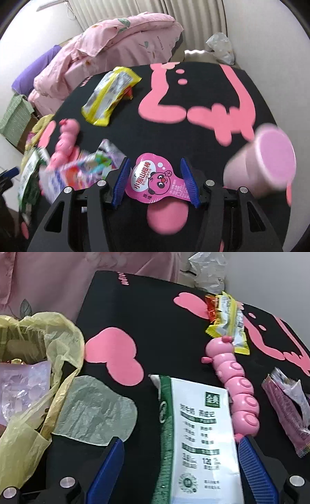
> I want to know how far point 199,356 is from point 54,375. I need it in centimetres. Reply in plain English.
Point 199,356 and point 54,375 sit about 17.6 cm from each other.
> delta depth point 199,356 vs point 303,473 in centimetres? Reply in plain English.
Compared with point 303,473, point 199,356 is farther from the lens by 8.7 cm.
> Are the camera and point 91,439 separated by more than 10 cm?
Yes.
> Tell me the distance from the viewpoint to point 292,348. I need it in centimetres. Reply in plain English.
Point 292,348 appears at a camera distance of 40.4 cm.
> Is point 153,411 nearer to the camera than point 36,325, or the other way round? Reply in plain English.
When point 36,325 and point 153,411 are compared by distance to the camera, the closer is point 153,411.
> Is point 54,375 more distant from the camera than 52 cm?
No.
